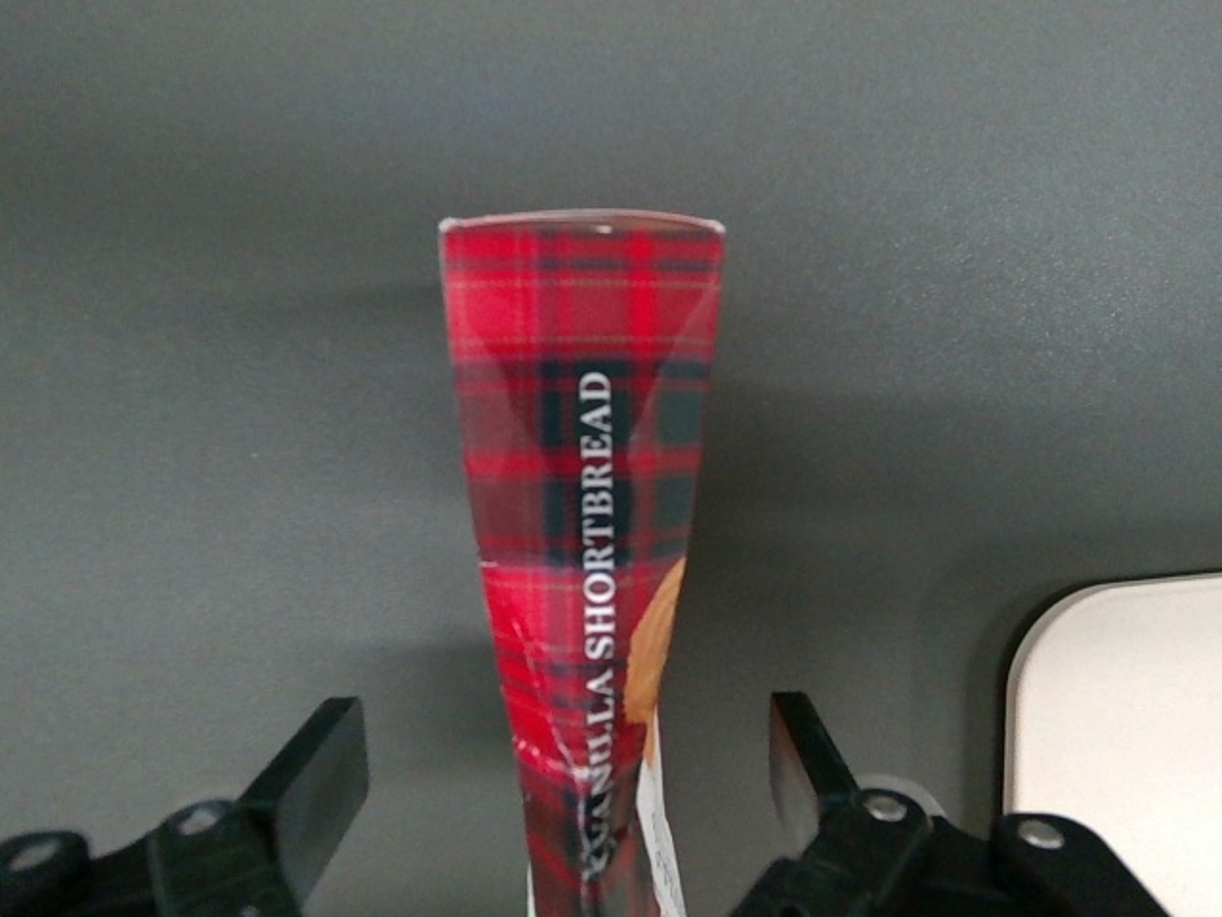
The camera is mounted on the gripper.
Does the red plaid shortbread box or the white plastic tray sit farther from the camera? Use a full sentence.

Between the red plaid shortbread box and the white plastic tray, the object deeper in the scene is the white plastic tray.

